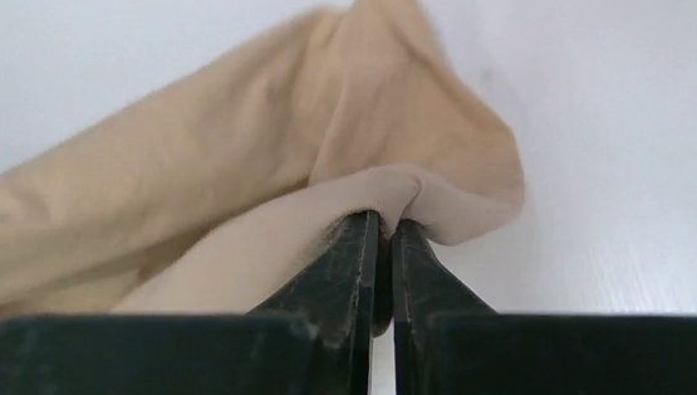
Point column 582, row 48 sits 36.0 cm from the camera.
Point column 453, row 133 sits 32.1 cm from the camera.
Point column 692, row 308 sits 30.8 cm from the camera.
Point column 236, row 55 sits 34.4 cm from the camera.
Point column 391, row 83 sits 32.4 cm from the camera.
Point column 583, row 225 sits 33.5 cm from the camera.
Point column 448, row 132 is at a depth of 32.2 cm.
